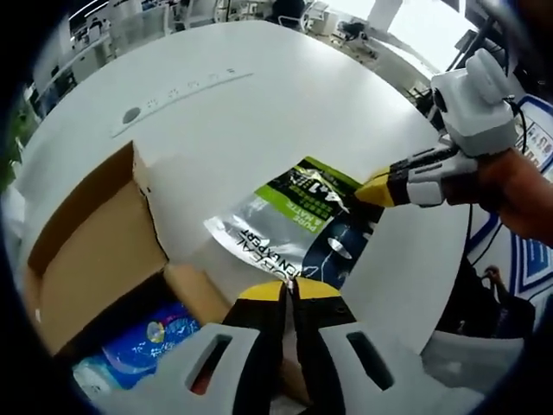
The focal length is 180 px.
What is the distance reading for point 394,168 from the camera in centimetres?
15.8

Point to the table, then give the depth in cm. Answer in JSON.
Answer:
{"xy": [285, 112], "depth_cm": 25.8}

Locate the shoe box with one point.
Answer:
(95, 259)

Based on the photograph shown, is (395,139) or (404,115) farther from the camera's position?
(404,115)

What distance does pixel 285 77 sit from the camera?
0.31 m

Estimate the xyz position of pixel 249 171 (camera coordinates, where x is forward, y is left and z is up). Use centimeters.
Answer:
(20.4, 4.0, 3.3)

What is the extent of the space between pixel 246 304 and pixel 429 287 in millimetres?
271

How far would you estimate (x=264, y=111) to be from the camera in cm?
25.1

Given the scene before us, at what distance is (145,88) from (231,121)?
23.9 cm

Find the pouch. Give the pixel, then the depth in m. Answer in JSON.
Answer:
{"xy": [294, 220], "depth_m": 0.164}

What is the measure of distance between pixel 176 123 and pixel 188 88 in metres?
0.10

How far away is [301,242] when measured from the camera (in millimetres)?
150

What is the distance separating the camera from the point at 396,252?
0.653 ft

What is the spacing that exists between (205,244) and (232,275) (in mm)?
40

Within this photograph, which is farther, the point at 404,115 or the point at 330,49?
the point at 330,49

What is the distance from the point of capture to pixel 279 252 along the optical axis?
0.14 meters

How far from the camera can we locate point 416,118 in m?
0.38

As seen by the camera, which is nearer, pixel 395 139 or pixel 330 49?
pixel 395 139

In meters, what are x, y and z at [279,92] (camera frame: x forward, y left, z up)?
(0.280, 0.008, 0.186)

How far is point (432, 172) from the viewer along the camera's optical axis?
10.6 cm
